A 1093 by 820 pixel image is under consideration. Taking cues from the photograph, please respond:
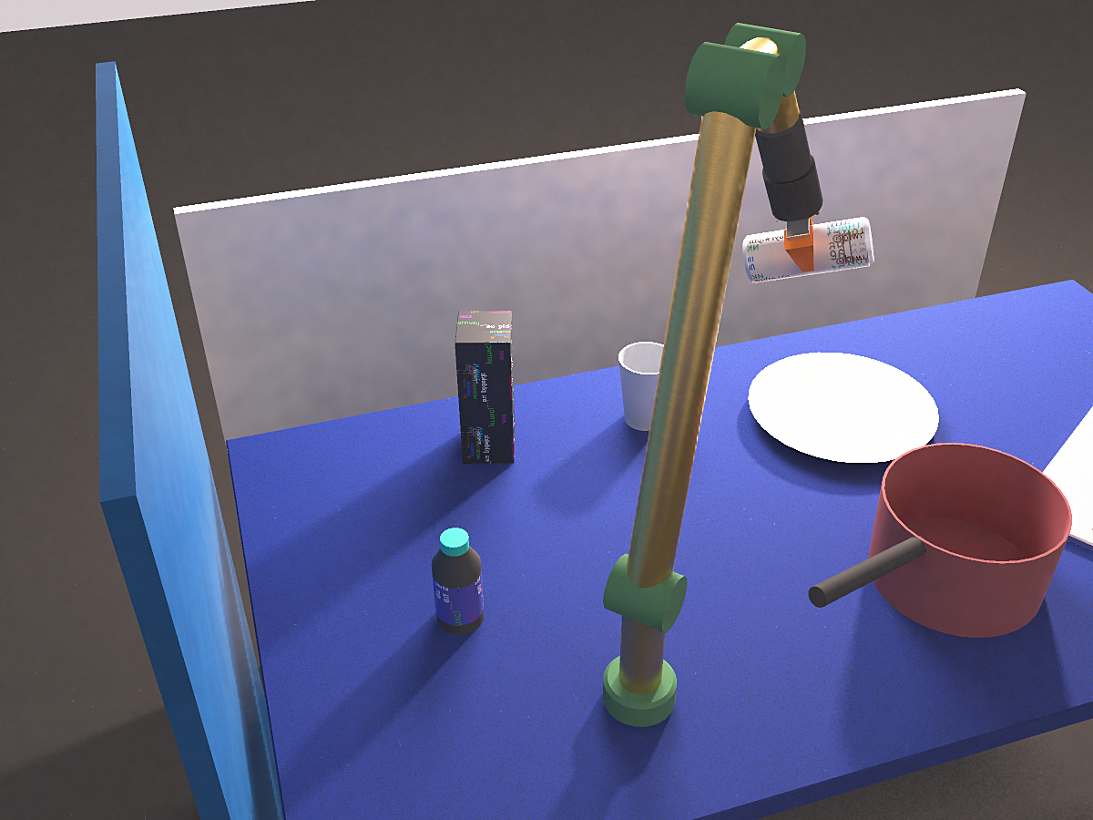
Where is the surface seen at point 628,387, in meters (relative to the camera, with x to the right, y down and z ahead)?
(0.107, -0.029, 1.513)

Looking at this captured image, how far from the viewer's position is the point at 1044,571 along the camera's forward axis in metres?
1.211

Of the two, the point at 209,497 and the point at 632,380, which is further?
the point at 632,380

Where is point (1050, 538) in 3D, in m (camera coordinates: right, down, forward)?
(0.566, 0.144, 1.291)

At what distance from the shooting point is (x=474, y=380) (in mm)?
1418

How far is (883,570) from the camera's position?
1.164m

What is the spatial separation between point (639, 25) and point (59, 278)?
281.5 cm

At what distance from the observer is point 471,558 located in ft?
3.996

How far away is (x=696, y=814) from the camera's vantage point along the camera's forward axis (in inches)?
42.46

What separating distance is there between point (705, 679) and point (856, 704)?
155 millimetres

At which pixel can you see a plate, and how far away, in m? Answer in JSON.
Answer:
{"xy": [842, 407], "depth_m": 1.583}

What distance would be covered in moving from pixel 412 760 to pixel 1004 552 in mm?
728

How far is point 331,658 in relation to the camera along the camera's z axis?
1.235 metres

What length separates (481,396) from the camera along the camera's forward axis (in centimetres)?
143.3

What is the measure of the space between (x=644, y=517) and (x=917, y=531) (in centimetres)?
49.5

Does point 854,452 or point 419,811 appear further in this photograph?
point 854,452

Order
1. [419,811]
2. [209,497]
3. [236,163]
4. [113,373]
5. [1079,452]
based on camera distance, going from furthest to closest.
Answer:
[236,163]
[1079,452]
[209,497]
[419,811]
[113,373]

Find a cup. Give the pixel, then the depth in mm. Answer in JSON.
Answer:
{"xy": [639, 383], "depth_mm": 1495}

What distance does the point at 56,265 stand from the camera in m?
3.359
